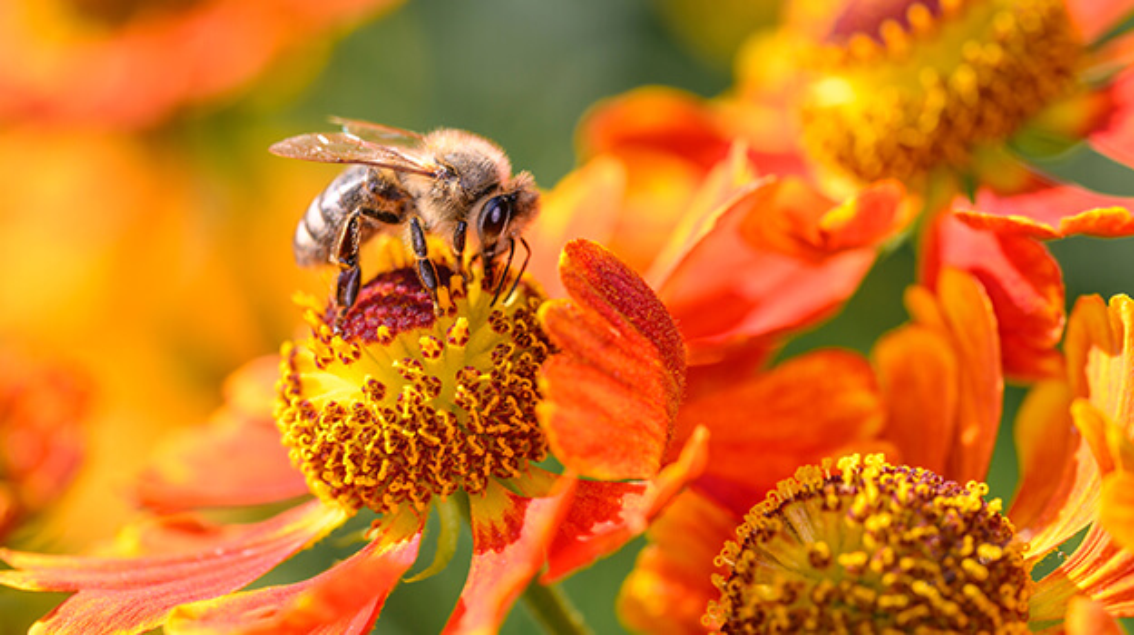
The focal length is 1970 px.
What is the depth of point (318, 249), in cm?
10.6
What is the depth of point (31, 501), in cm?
11.9
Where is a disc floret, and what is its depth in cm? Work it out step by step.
Pixel: (414, 392)
Endpoints: (283, 443), (545, 341)
Apparent span = √((545 - 283)² + (443 - 341)²) = 281 px
True span ≈ 1.4 cm
Depth = focal length · true span / apparent span = 1970 · 1.4 / 281 = 9.8 cm
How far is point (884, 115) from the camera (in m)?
0.11
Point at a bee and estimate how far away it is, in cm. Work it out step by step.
Pixel: (410, 200)
Endpoints: (271, 151), (537, 207)
Apparent span = √((537 - 271)² + (207 - 151)²) = 272 px
True span ≈ 1.4 cm
Depth = focal length · true span / apparent span = 1970 · 1.4 / 272 = 10.1 cm
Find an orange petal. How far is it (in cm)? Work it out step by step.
Pixel: (610, 369)
Endpoints: (597, 245), (617, 478)
Apparent span = √((617 - 597)² + (478 - 245)²) = 234 px
True span ≈ 1.0 cm
Depth = focal length · true span / apparent span = 1970 · 1.0 / 234 = 8.4 cm
